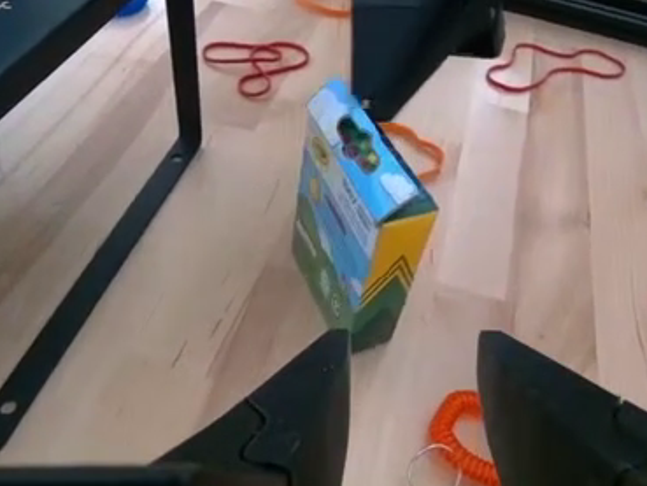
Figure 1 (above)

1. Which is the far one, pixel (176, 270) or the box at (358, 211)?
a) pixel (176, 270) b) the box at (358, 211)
a) pixel (176, 270)
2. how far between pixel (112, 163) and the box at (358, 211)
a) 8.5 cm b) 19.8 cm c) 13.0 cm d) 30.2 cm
b) 19.8 cm
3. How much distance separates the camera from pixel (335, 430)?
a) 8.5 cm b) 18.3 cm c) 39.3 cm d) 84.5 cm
a) 8.5 cm
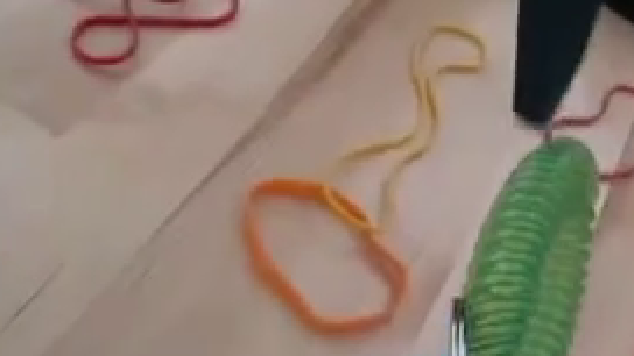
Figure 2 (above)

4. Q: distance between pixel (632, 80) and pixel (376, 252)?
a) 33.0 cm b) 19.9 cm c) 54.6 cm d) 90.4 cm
b) 19.9 cm
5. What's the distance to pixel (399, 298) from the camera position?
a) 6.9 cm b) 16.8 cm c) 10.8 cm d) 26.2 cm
d) 26.2 cm
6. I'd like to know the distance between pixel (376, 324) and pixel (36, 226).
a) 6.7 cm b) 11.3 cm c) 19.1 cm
b) 11.3 cm
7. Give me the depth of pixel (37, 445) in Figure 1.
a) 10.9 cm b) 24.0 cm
b) 24.0 cm
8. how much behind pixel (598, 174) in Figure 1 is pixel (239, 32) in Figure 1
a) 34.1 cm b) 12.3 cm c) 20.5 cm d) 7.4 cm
d) 7.4 cm
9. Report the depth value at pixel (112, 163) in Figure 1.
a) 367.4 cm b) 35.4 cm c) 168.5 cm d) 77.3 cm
b) 35.4 cm
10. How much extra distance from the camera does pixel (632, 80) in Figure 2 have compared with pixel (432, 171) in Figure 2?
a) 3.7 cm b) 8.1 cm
b) 8.1 cm
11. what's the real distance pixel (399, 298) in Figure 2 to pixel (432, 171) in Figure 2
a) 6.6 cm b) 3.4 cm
a) 6.6 cm
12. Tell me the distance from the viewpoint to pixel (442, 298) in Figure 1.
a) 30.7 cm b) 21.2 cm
a) 30.7 cm
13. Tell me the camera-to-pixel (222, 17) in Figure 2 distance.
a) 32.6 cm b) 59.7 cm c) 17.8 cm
a) 32.6 cm
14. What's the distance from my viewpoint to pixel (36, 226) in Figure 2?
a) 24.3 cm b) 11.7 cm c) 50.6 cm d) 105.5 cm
a) 24.3 cm
